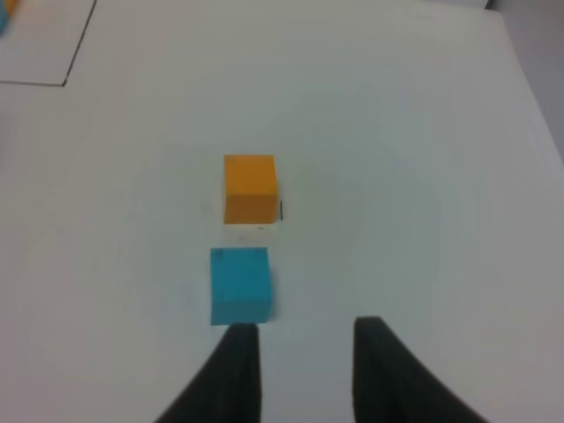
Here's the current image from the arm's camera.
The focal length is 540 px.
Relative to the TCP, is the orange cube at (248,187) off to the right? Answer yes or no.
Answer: no
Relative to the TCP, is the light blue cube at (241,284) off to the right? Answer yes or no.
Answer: no
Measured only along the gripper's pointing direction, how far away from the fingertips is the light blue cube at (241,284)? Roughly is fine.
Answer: 22 cm
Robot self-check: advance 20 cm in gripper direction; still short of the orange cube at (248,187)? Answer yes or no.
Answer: yes
